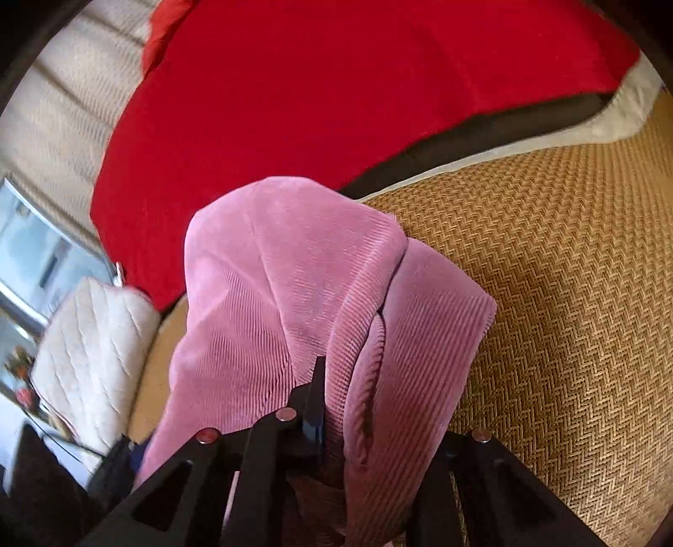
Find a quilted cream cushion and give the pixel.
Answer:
(97,349)

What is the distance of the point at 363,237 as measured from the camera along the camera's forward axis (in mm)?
122

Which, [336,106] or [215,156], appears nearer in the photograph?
[336,106]

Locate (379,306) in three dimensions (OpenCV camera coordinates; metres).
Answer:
(0.015, 0.004, 0.103)

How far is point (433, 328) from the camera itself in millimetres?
89

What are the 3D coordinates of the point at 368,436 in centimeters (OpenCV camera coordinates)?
(0.9, 4.9, 8.0)

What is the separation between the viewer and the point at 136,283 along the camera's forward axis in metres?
0.556

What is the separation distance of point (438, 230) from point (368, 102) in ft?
0.526

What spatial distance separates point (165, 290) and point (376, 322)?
23.09 inches

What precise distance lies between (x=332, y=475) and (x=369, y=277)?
8.2cm

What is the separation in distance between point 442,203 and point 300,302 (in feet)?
0.567

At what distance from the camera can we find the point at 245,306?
0.476ft

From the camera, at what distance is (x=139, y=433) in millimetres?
360

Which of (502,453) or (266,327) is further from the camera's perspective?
(266,327)

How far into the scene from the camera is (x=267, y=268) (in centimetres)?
14.0

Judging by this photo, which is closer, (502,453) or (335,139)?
(502,453)

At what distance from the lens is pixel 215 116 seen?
0.283m

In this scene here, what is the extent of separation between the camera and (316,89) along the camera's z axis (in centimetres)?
22.8
